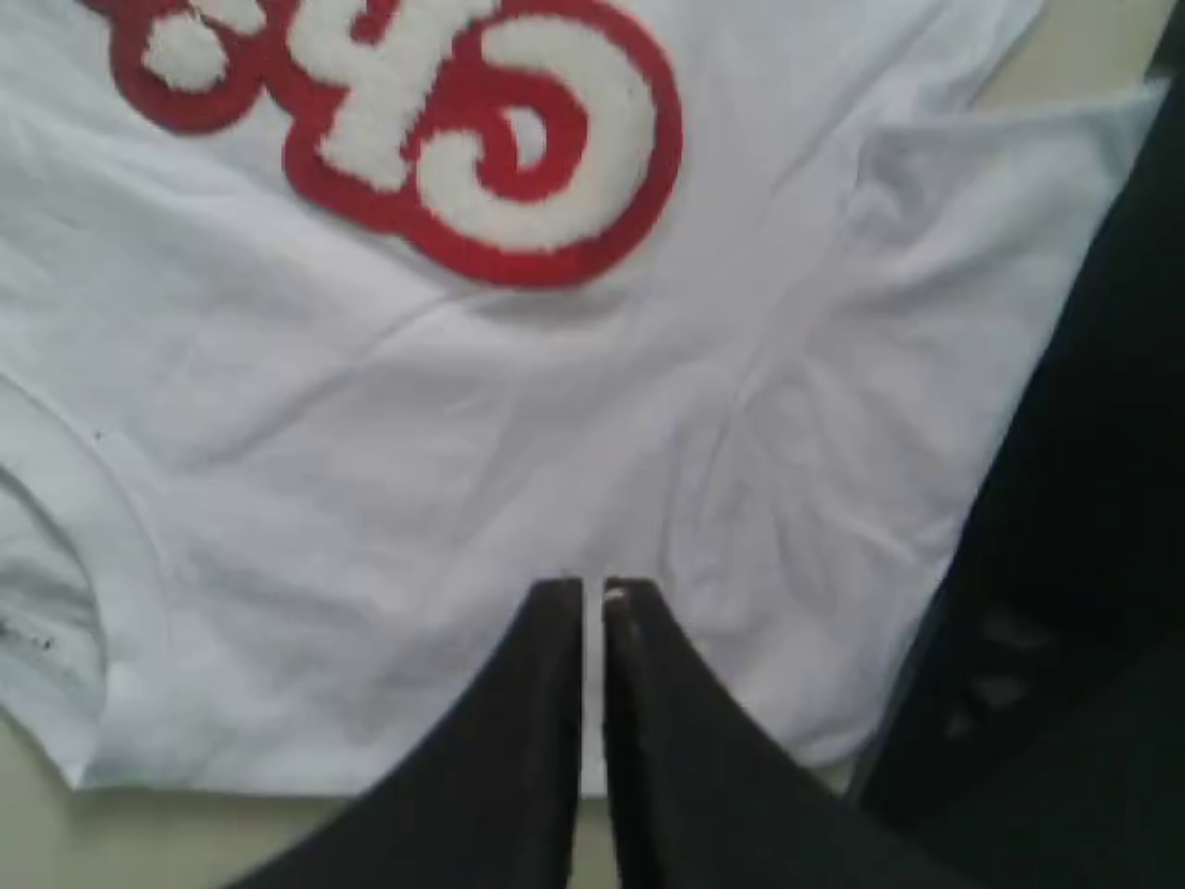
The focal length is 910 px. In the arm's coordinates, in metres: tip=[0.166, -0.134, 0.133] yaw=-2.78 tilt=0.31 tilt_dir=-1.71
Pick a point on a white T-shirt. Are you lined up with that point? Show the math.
White T-shirt: at (713, 352)
Spot straight below the gripper: (518, 473)
Error right in the picture ≈ 0.058 m
Error up in the picture ≈ 0.034 m
Picture right, in the arm's axes = (cos(yaw), sin(yaw)) = (cos(-2.78), sin(-2.78)) = (-0.935, -0.354)
Picture up, in the arm's axes = (-sin(yaw), cos(yaw)) = (0.354, -0.935)
Move = error right × picture right + error up × picture up = 0.058 × (-0.935, -0.354) + 0.034 × (0.354, -0.935) = (-0.042, -0.052) m
New position = tip + move = (0.166, -0.134) + (-0.042, -0.052) = (0.124, -0.186) m
Distance to move = √((-0.042)² + (-0.052)²) = 0.067 m
Lined up (within 0.02 m)? 0.067 ≥ 0.02, so no
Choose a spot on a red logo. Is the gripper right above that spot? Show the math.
Red logo: at (400, 91)
Spot straight below the gripper: (518, 473)
Error right in the picture ≈ -0.031 m
Error up in the picture ≈ 0.105 m
Picture right, in the arm's axes = (cos(yaw), sin(yaw)) = (cos(-2.78), sin(-2.78)) = (-0.935, -0.354)
Picture up, in the arm's axes = (-sin(yaw), cos(yaw)) = (0.354, -0.935)
Move = error right × picture right + error up × picture up = -0.031 × (-0.935, -0.354) + 0.105 × (0.354, -0.935) = (0.066, -0.087) m
New position = tip + move = (0.166, -0.134) + (0.066, -0.087) = (0.232, -0.221) m
Distance to move = √(0.066² + (-0.087)²) = 0.109 m
Lined up (within 0.02 m)? 0.109 ≥ 0.02, so no
